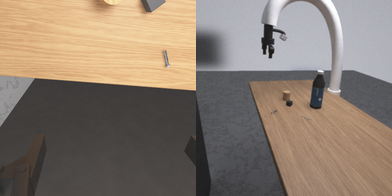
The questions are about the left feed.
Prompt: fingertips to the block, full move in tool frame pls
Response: 0.09m right, 0.10m up, 0.21m forward

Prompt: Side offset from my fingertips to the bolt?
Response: 0.15m right

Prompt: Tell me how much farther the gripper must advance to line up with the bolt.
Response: 0.23m

